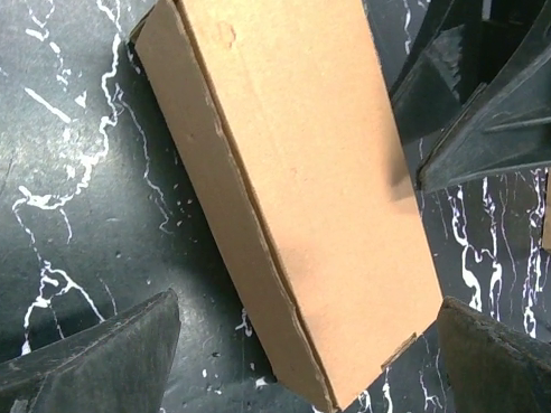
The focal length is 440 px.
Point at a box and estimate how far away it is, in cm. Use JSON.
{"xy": [263, 69], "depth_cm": 16.6}
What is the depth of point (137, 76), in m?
0.19
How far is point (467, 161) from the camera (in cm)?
20.3
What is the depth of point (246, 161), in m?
0.16
